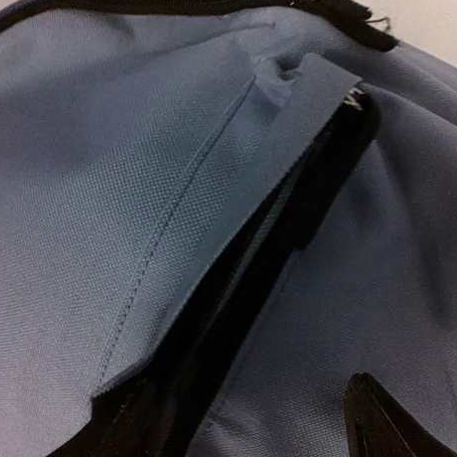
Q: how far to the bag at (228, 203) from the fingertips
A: 2.3 in
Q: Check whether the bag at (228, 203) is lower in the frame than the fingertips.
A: no
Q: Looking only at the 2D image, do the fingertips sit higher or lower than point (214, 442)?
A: higher
